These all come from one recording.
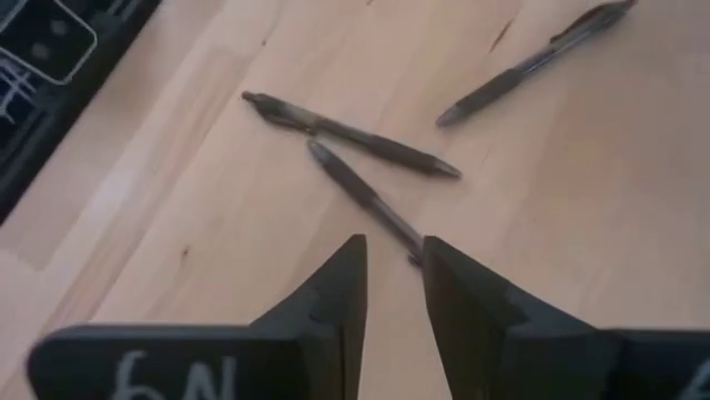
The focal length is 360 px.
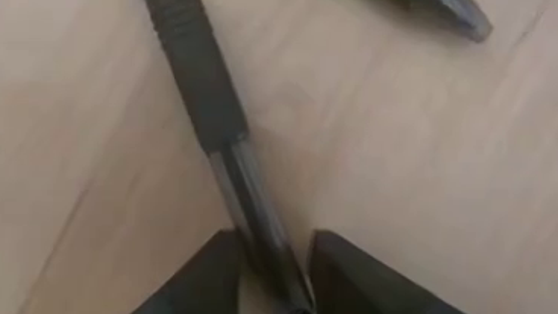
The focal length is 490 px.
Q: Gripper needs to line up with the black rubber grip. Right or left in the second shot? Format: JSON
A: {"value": "left"}
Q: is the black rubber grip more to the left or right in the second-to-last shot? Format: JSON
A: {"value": "right"}
